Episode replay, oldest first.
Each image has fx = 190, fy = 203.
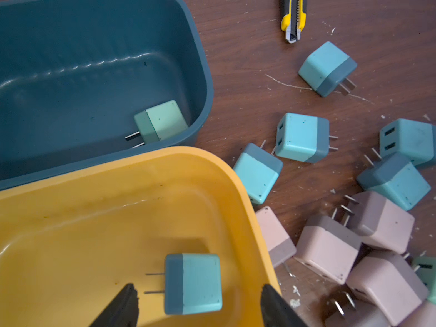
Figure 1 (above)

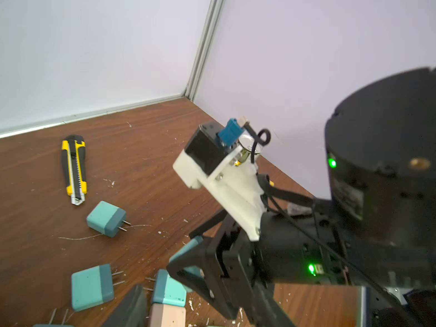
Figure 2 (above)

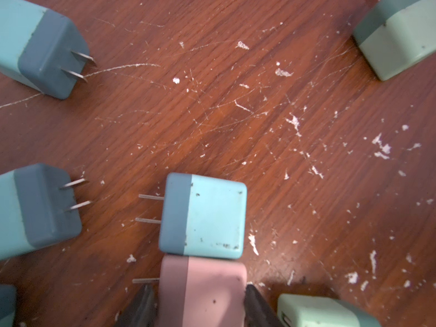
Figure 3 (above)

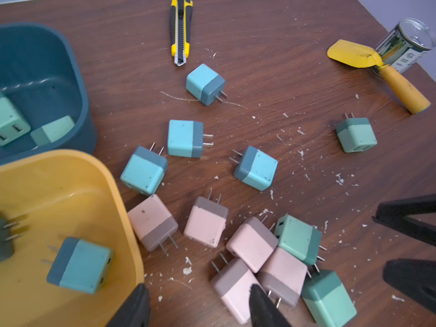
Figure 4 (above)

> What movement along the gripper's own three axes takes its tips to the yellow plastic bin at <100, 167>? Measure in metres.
left by 0.088 meters, up by 0.021 meters, forward by 0.096 meters
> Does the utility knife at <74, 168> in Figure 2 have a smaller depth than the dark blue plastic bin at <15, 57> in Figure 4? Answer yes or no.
no
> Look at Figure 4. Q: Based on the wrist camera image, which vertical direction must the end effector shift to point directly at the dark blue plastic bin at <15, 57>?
up
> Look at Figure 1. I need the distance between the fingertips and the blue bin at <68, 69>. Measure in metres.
~0.269 meters
